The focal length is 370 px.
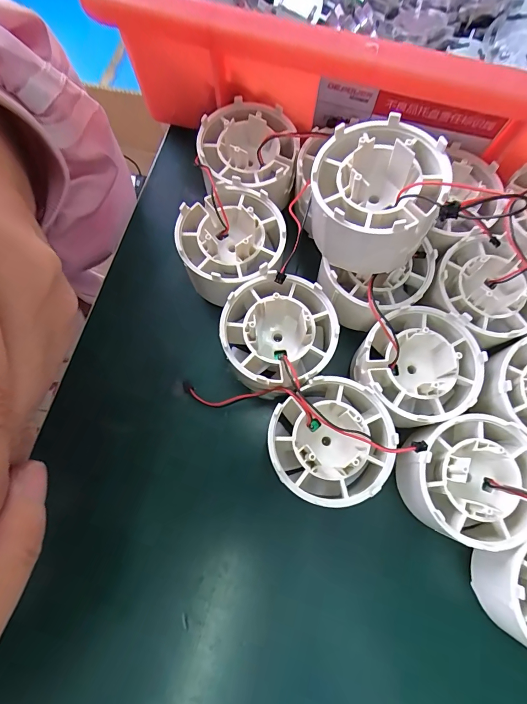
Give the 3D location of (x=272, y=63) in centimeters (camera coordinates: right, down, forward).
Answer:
(0.4, -12.6, 16.6)

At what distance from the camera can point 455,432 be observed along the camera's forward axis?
0.157 meters

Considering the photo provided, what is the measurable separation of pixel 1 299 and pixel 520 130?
213 mm

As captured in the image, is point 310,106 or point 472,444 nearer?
point 472,444

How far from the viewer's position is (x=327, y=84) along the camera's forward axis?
6.97 inches

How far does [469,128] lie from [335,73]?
0.236 ft

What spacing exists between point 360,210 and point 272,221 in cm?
5.4

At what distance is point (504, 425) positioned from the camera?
0.494ft

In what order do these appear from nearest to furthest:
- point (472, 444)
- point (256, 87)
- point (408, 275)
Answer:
point (472, 444) < point (408, 275) < point (256, 87)

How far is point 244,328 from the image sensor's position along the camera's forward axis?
165 mm

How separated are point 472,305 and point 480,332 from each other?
1.3cm

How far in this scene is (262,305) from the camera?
16.9 centimetres

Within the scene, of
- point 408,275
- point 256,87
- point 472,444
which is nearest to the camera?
point 472,444

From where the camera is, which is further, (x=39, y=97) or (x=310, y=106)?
(x=310, y=106)

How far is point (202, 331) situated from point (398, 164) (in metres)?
0.119

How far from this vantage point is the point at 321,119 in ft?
0.656

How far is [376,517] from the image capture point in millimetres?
185

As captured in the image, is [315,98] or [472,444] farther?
[315,98]

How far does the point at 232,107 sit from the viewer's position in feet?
0.654

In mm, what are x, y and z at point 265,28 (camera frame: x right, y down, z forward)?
(1, -138, 163)

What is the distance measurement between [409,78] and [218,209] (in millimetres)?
95

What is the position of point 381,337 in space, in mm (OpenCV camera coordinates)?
(54, -6, 170)

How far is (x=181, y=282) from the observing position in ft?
0.695
